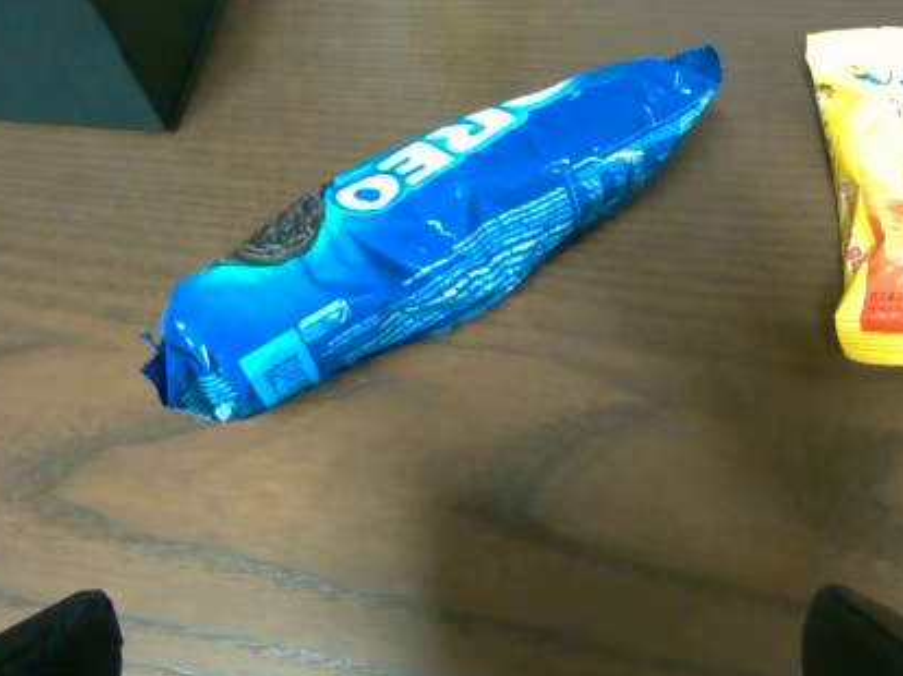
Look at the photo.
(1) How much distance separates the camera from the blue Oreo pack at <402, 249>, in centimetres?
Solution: 19.2 cm from the camera.
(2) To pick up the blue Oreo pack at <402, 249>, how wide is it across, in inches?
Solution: Maybe 2.1 in.
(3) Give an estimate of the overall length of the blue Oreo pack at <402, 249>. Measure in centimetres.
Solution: Somewhere around 17.2 cm.
